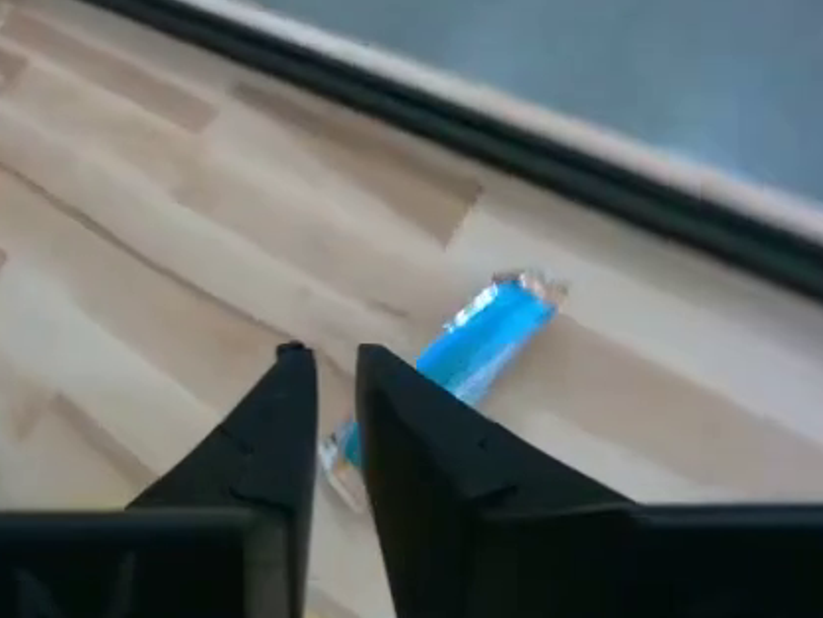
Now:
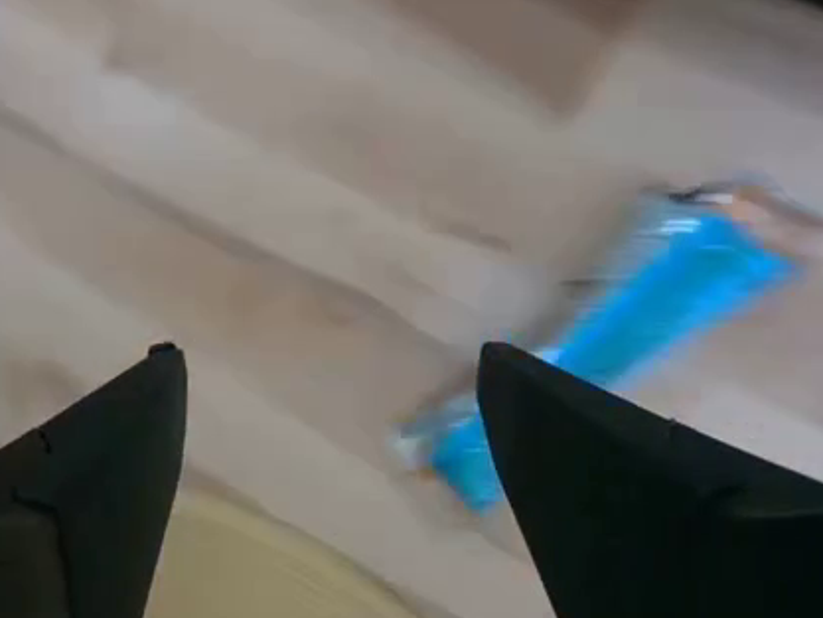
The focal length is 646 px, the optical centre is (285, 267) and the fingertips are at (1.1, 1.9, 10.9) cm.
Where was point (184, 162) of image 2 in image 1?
[207, 256]
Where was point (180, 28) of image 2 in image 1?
[226, 182]
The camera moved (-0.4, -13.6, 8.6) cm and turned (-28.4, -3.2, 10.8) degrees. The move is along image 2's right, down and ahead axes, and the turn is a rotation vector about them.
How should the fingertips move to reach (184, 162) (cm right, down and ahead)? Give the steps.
Same point in image 1: (207, 256)
Lens distortion: small
Without the rotation = (207, 256) rotated by (28.4, 3.2, -10.8) degrees = (201, -79)
Disparity in y = -79 − 162 = -241 px
Pixels from centre = -79 − 267 = -346 px
Depth = (focal length × move down − pixels from centre × move ahead) ÷ disparity = (646 × (-13.6) − (-346) × 8.6) ÷ (-241) = (-8785.6 − (-2975.6)) ÷ (-241) = -5810 ÷ (-241) = 24.1 cm
Right of the camera = (x − centre x) × depth ÷ focal length = (184 − 285) × 24.1 ÷ 646 = -3.8 cm
Down from the camera = (y − centre y) × depth ÷ focal length = (162 − 267) × 24.1 ÷ 646 = -3.9 cm
Offset = (right, down, depth) − fingertips = (-3.8, -3.9, 24.1) − (1.1, 1.9, 10.9) = (-4.9, -5.8, 13.2) cm
Between the fingers? no
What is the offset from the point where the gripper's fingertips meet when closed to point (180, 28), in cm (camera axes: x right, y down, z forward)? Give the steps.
Same point in image 1: (226, 182)
Lens distortion: small
Without the rotation = (226, 182) rotated by (28.4, 3.2, -10.8) degrees = (201, -183)
Disparity in y = -183 − 28 = -211 px
Pixels from centre = -183 − 267 = -450 px
Depth = (focal length × move down − pixels from centre × move ahead) ÷ disparity = (646 × (-13.6) − (-450) × 8.6) ÷ (-211) = (-8785.6 − (-3870)) ÷ (-211) = -4915.6 ÷ (-211) = 23.3 cm
Right of the camera = (x − centre x) × depth ÷ focal length = (180 − 285) × 23.3 ÷ 646 = -3.8 cm
Down from the camera = (y − centre y) × depth ÷ focal length = (28 − 267) × 23.3 ÷ 646 = -8.6 cm
Offset = (right, down, depth) − fingertips = (-3.8, -8.6, 23.3) − (1.1, 1.9, 10.9) = (-4.9, -10.5, 12.4) cm
Between the fingers? no
